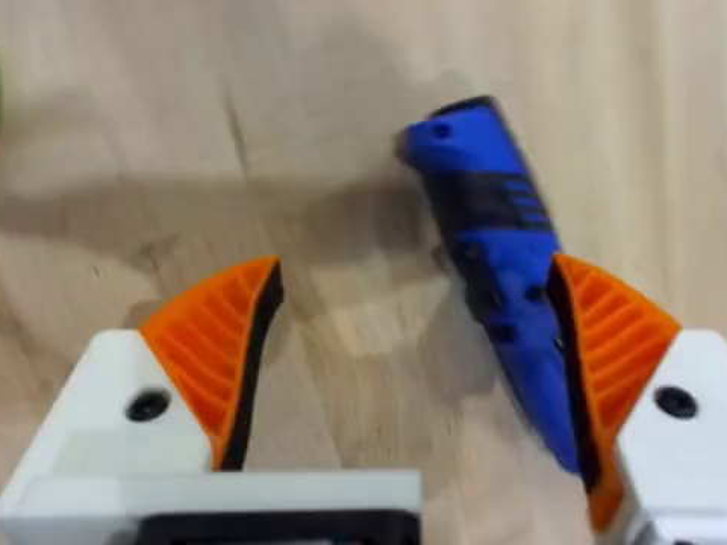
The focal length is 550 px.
the spot at (715, 451) distance from viewpoint (cm) ... 12.5
the spot at (55, 90) depth (cm) ... 20.0
distance from the spot at (706, 429) to the spot at (700, 189) (cm) ... 24.3
